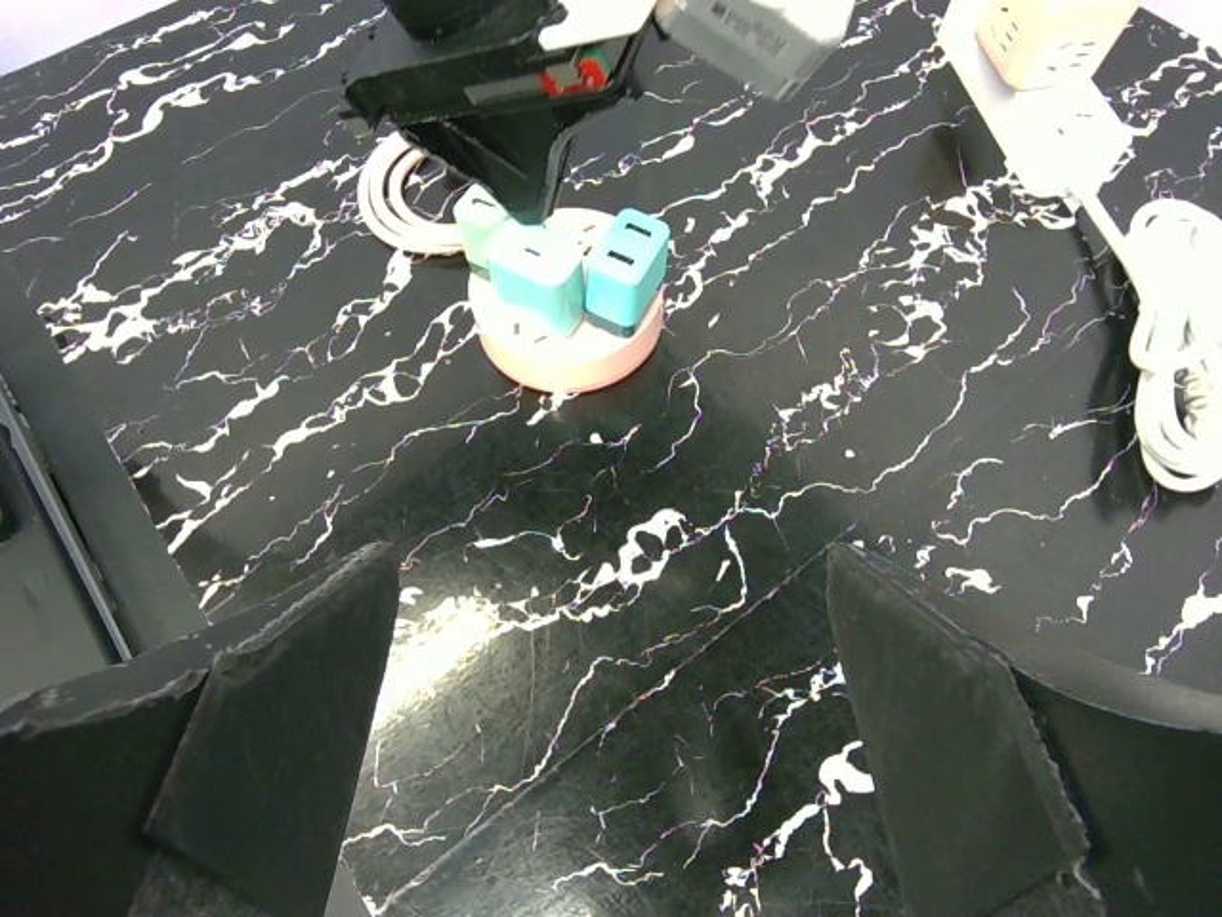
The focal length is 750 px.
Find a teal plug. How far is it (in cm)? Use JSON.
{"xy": [631, 258], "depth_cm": 33.3}
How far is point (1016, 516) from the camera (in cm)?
35.5
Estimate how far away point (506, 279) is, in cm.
33.8
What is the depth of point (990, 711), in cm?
8.4
